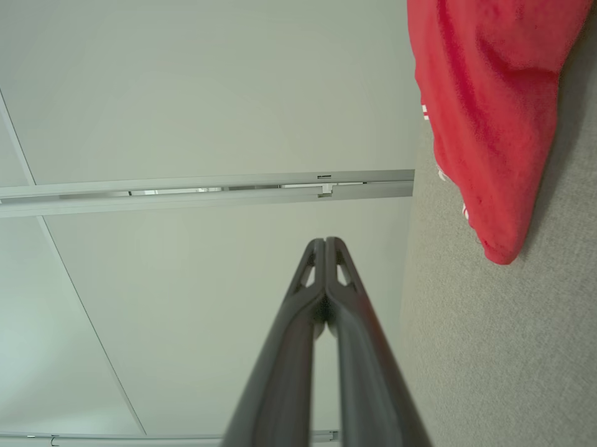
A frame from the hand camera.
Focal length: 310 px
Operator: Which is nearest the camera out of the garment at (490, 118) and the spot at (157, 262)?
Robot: garment at (490, 118)
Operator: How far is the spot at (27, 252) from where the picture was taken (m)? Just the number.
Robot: 0.866
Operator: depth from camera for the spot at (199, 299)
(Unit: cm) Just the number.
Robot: 91.8
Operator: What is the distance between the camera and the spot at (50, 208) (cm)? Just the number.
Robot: 77.6
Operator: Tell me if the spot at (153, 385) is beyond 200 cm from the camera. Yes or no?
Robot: no
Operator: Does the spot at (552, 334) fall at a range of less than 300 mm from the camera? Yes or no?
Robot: yes
